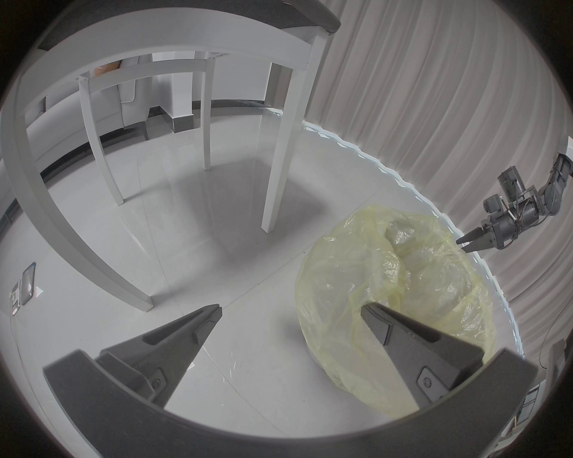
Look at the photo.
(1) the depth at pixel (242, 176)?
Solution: 553 mm
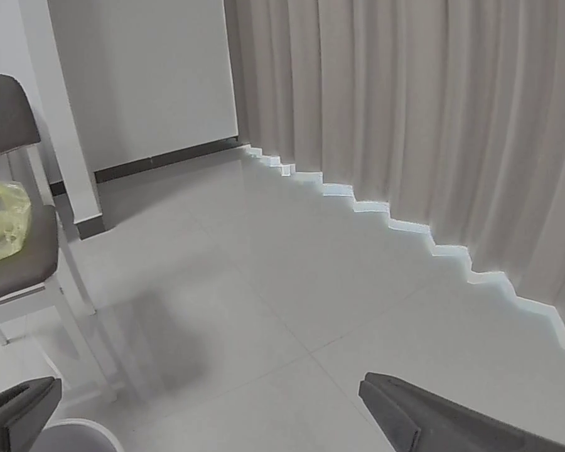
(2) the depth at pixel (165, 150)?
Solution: 2130 mm
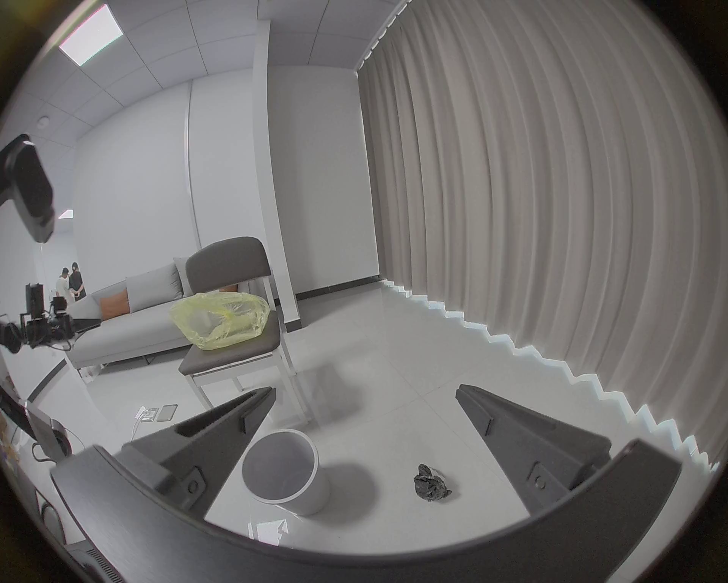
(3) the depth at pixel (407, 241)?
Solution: 1848 mm
